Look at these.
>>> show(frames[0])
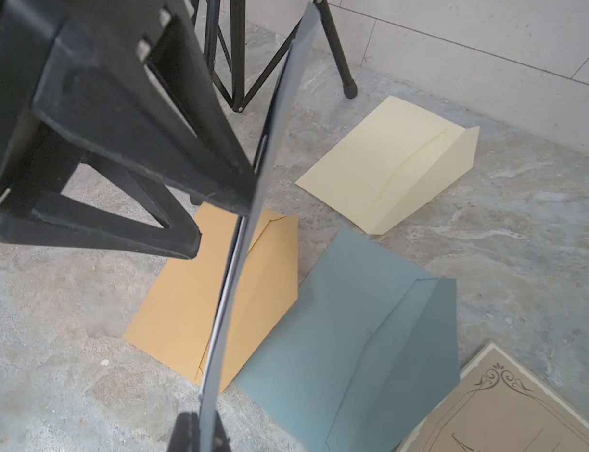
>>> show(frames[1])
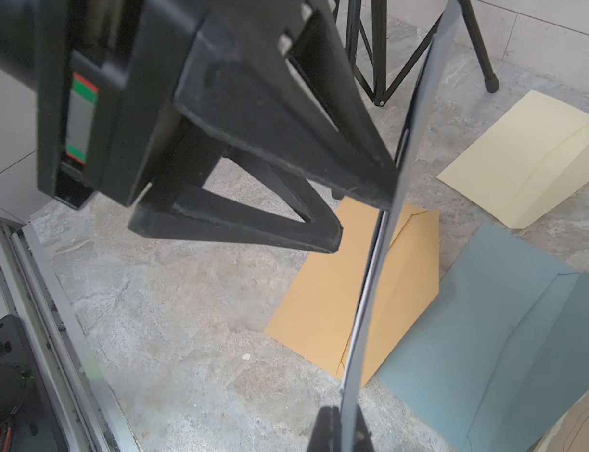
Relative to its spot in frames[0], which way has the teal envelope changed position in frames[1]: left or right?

Right.

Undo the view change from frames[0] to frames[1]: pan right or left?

Right.

